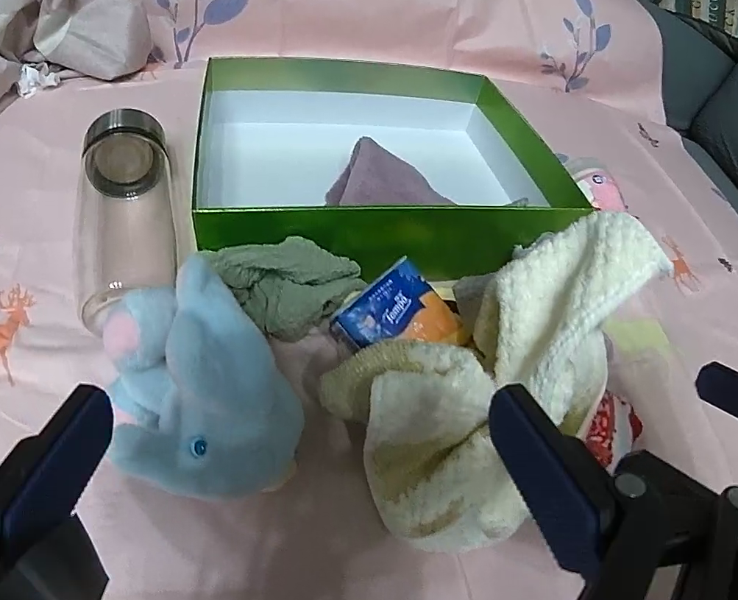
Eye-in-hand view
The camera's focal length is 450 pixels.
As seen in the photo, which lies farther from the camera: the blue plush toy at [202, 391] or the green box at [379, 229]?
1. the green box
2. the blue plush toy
1
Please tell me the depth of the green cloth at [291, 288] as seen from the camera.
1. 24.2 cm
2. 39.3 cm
1
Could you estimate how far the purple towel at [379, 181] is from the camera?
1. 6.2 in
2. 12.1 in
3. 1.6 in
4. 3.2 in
2
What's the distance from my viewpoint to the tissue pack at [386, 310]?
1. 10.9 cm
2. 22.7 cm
2
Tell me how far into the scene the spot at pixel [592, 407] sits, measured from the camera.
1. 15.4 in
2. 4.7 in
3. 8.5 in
3
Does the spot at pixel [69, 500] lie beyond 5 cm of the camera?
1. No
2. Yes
2
